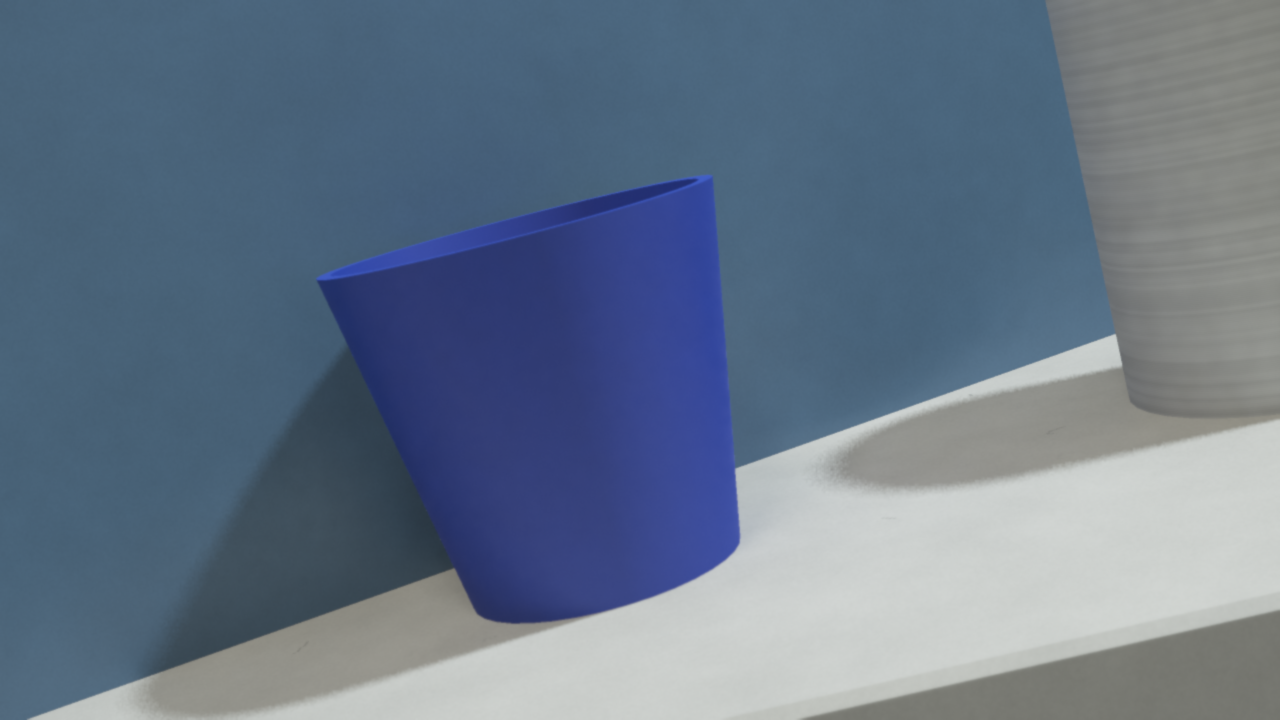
Straight-line distance, the surface at (760, 313) to the surface at (674, 683): 15.9 centimetres.
Of the two, the surface at (760, 313) and the cup at (559, 397), the one nearest the camera is the cup at (559, 397).
The surface at (1138, 60) lies at a distance from the surface at (305, 535) of about 21.3 centimetres.
Between the surface at (583, 559) and the surface at (305, 535), the greater distance from the camera belongs to the surface at (305, 535).
The surface at (1138, 60) appears at a camera distance of 33.1 centimetres.
